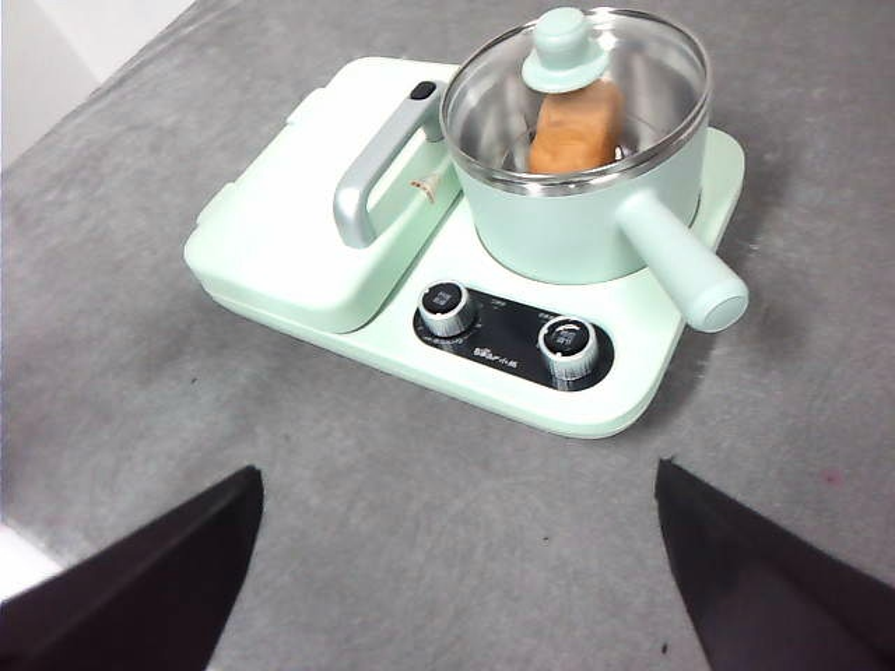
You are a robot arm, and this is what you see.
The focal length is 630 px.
[INFO] fingertips → the lid at (629, 48) (mm): 357
[INFO] shift to point the fingers at the orange-brown potato (mm): 70 to the right; 54 up
